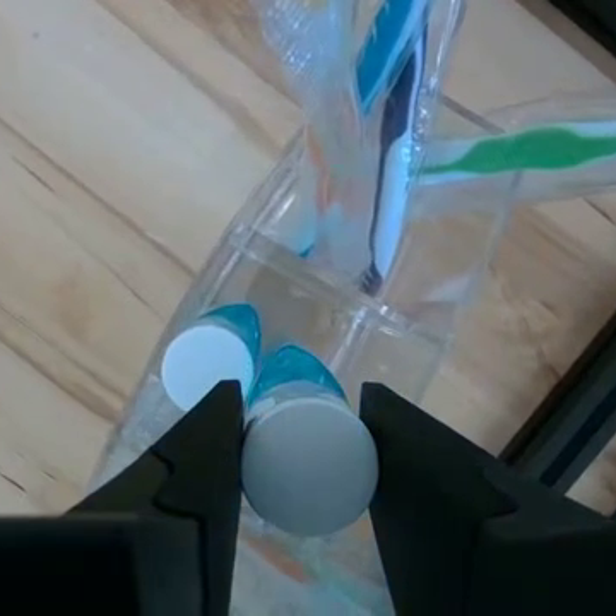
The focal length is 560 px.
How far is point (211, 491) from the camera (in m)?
0.065
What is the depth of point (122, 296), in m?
0.229
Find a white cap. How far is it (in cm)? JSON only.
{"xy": [310, 452], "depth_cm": 8.6}
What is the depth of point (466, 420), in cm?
23.3
